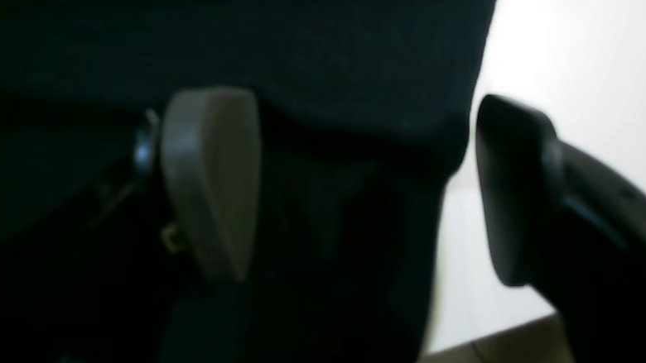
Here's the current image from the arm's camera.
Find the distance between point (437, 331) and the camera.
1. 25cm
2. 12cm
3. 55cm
2
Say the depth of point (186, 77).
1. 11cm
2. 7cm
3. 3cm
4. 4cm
1
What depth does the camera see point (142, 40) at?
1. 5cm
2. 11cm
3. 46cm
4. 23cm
2
